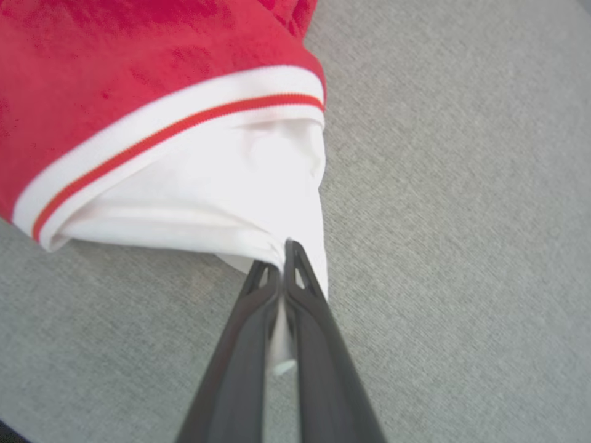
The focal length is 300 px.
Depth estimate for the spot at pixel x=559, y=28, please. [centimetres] 23.5
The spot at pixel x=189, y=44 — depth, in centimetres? 12.5
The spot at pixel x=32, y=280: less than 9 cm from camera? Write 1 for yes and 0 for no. 0
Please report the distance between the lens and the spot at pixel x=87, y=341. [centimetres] 12.6
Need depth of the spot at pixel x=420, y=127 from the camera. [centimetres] 17.6
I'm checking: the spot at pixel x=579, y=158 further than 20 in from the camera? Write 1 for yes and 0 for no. 0
